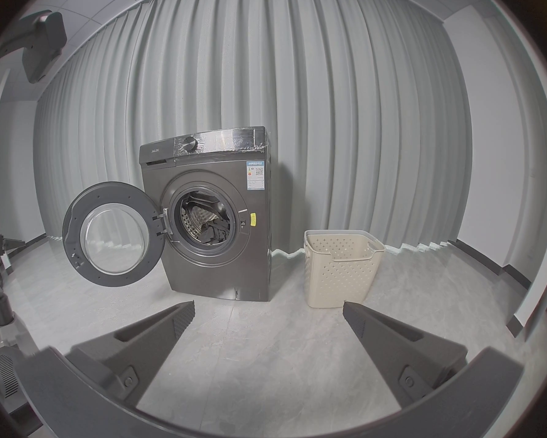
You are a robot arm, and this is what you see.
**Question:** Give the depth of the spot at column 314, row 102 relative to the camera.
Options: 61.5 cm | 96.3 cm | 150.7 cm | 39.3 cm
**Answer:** 96.3 cm

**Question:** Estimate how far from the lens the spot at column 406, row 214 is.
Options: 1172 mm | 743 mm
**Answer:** 1172 mm

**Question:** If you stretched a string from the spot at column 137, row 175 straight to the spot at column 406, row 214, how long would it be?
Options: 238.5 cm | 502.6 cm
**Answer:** 238.5 cm

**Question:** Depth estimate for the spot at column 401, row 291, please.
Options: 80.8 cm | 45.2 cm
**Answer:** 80.8 cm

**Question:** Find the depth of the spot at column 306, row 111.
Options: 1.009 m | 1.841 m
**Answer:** 1.009 m

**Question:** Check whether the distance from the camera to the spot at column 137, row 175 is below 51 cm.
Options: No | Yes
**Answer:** No

